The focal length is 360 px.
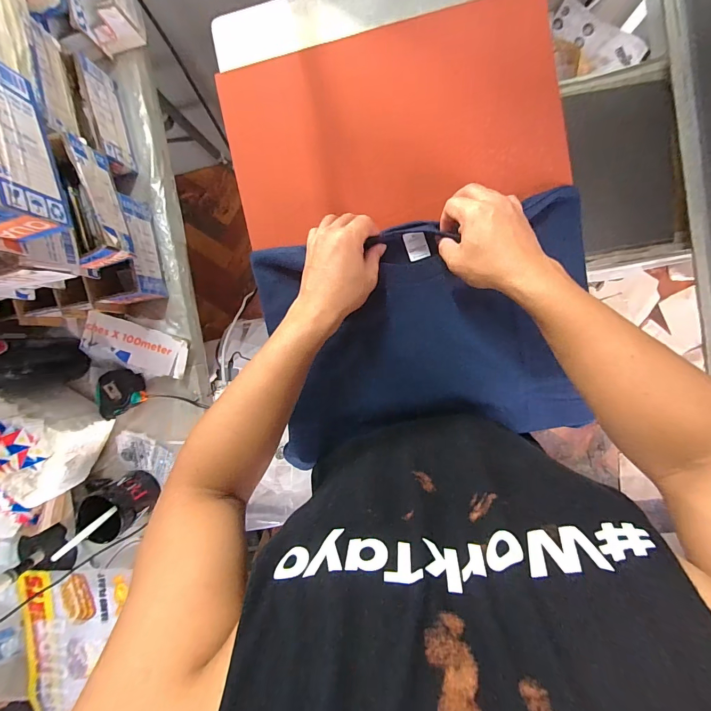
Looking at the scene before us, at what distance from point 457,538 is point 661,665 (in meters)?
0.106

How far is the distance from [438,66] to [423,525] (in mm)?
488

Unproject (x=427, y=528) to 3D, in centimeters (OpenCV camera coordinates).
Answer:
(4.9, 11.7, 24.5)

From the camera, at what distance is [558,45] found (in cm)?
87.9

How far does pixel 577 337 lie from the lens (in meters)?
0.321

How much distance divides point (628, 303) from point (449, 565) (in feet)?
4.838

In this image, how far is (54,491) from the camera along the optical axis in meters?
0.596

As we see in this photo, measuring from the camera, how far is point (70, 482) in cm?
62.3

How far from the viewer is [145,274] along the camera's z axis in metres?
0.568

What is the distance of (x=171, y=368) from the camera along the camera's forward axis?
62.0 centimetres

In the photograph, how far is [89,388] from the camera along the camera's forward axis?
65.2 cm

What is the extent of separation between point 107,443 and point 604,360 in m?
0.769

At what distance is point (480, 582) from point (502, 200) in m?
0.327

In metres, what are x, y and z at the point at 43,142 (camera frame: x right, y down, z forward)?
(-0.307, -0.211, 0.357)

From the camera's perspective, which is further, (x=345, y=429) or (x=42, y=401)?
(x=42, y=401)

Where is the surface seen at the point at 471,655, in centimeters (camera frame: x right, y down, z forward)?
(5.4, 14.1, 17.0)

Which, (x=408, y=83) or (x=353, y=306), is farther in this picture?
(x=408, y=83)

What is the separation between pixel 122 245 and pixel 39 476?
1.249ft

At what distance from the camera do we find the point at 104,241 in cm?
47.2

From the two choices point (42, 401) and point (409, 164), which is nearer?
point (409, 164)

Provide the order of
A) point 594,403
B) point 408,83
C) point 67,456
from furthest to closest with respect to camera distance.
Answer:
1. point 67,456
2. point 408,83
3. point 594,403

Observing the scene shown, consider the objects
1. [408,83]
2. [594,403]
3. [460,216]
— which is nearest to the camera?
[594,403]

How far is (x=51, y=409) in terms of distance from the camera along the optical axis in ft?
1.927
